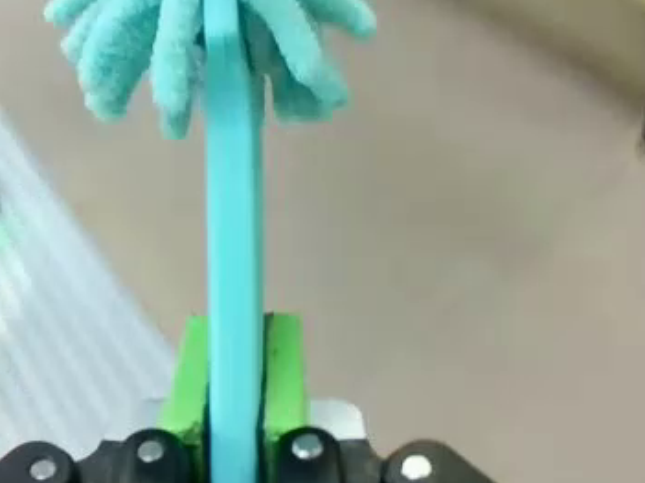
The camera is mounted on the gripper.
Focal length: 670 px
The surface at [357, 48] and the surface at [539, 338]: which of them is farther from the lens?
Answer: the surface at [357, 48]
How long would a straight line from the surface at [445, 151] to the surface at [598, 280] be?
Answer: ~186 mm
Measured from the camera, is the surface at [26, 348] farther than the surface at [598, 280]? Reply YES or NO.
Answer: YES
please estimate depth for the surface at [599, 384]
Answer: ~485 mm
